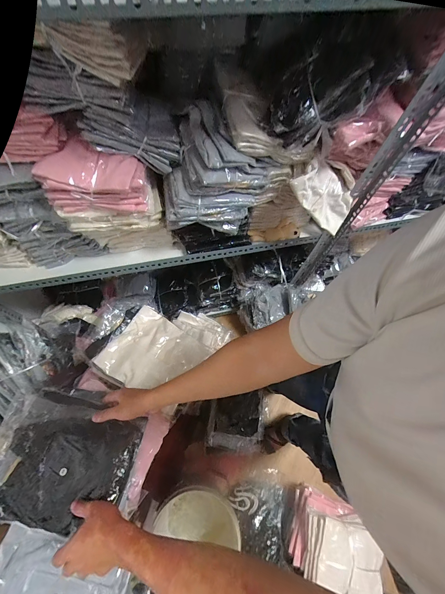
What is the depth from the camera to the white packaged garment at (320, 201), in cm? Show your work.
Edges: (290, 179), (337, 231)
Actual span parallel to the image plane: about 19.1 cm
Apparent span = sqrt((337 - 290)^2 + (231 - 179)^2) = 70 px
Focal length: about 250 px
Depth = focal length * actual span / apparent span = 250 * 19.1 / 70 = 68.2 cm
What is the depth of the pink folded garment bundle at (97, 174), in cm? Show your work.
Edges: (31, 172), (147, 177)
Actual span parallel to the image plane: about 27.3 cm
Apparent span = sqrt((147 - 31)^2 + (177 - 172)^2) = 116 px
Depth = focal length * actual span / apparent span = 250 * 27.3 / 116 = 58.8 cm
